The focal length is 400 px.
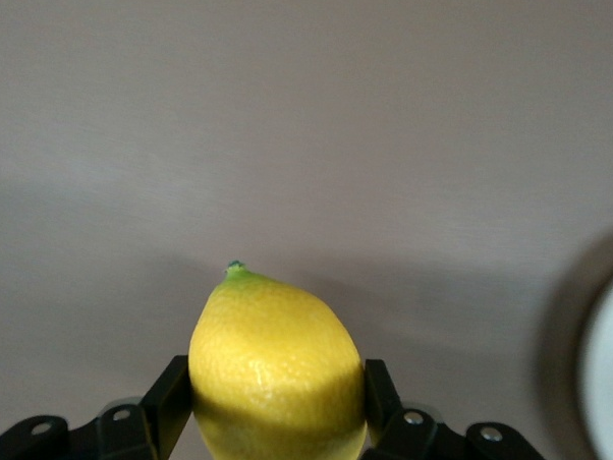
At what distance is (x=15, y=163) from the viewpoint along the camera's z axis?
0.754 ft

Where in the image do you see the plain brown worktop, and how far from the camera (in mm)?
(300, 120), 241 mm

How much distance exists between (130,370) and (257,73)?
7.67 inches

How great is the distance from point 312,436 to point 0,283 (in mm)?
213

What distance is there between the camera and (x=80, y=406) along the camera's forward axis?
232 mm

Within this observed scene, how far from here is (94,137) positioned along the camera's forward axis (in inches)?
9.17

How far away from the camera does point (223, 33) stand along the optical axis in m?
0.238

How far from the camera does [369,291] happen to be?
24.4cm

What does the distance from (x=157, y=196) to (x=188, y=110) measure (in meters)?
0.055

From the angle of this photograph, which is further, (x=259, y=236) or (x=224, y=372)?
(x=259, y=236)

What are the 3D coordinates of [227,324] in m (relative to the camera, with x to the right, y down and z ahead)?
(-0.028, 0.033, 0.139)

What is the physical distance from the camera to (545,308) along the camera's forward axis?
0.251m

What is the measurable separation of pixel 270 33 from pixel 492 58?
0.458ft

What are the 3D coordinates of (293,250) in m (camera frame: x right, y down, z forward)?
(-0.008, 0.013, 0.241)

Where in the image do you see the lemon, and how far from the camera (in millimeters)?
(277, 375), 126 millimeters

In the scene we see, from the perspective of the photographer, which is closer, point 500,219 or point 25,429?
point 25,429

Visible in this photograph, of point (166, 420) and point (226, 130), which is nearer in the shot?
point (166, 420)

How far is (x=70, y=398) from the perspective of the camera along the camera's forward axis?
9.10 inches

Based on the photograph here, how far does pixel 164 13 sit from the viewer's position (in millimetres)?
236
